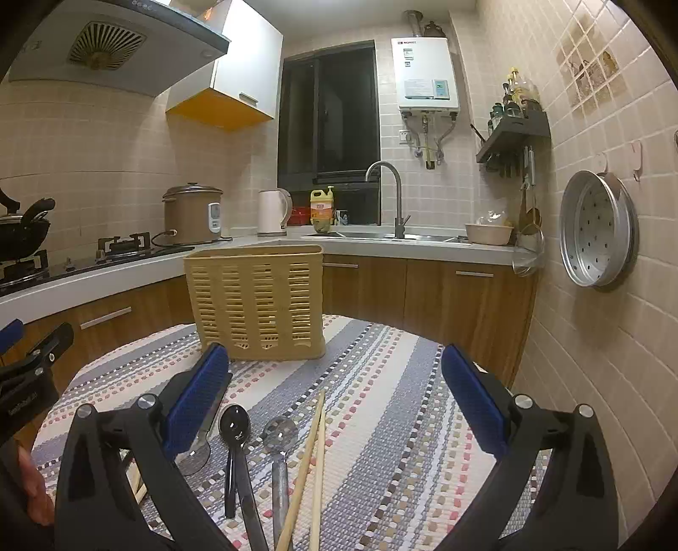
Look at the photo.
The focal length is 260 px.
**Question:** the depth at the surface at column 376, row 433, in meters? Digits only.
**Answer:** 0.214

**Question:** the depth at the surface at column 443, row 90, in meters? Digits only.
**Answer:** 1.070

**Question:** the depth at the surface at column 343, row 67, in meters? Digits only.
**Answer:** 1.385

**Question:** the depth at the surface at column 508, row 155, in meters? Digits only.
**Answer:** 0.878

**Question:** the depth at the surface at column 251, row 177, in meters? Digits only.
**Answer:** 1.428

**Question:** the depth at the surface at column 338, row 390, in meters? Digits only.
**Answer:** 0.282

